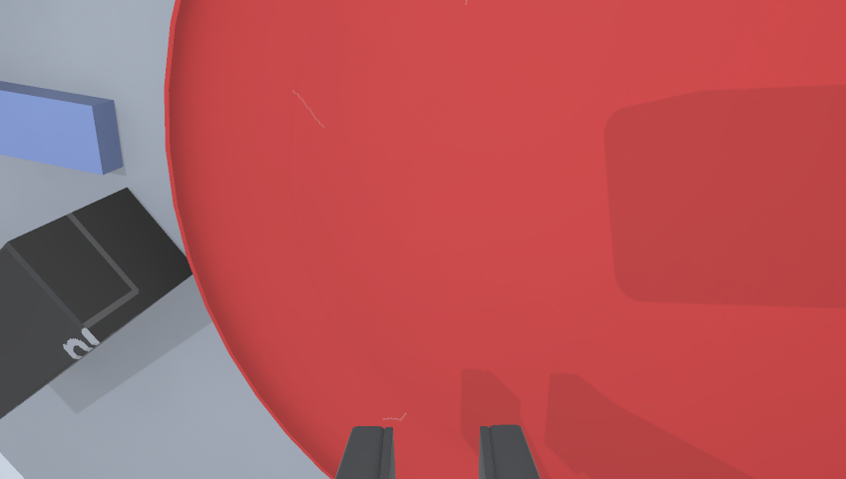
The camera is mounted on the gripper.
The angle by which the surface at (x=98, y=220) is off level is 90 degrees.
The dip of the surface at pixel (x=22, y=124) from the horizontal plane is 0 degrees.
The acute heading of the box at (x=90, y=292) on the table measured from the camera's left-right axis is 38 degrees.
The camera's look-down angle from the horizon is 61 degrees.
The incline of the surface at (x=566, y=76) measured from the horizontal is 0 degrees.
